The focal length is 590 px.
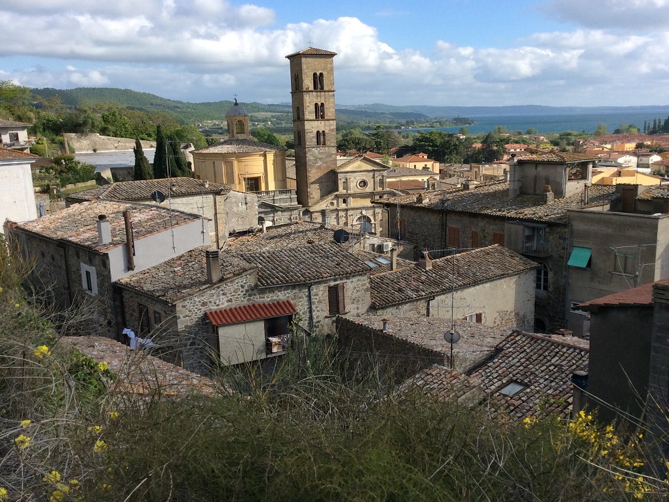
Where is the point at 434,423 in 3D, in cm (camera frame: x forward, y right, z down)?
(459, 79, 135)

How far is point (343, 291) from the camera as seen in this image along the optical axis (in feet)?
53.4

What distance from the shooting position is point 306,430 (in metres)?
4.50

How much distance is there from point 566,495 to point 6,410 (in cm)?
530

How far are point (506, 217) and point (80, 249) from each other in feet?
57.7

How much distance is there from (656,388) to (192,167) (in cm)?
5360

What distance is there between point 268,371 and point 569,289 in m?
14.7

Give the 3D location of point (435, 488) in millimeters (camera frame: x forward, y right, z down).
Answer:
(3851, 664, 1563)

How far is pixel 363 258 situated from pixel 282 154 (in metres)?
27.9

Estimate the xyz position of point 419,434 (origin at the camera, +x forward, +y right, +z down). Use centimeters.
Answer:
(455, 66, 143)

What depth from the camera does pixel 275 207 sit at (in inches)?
1697

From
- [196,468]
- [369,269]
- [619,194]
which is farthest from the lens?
[619,194]

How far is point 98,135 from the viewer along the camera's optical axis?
218 feet

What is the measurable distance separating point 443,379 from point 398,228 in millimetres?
21577

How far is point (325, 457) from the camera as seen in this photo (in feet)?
13.3

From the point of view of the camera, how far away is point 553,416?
5817mm

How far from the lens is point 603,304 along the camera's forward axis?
8.75 m

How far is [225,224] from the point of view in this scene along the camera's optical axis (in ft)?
107

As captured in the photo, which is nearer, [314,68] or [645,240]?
[645,240]

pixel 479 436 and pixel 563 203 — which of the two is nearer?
pixel 479 436

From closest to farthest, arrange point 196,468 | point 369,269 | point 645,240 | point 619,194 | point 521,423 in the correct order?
point 196,468
point 521,423
point 369,269
point 645,240
point 619,194

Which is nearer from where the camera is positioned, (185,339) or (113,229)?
(185,339)

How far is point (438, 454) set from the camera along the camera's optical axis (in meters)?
4.34
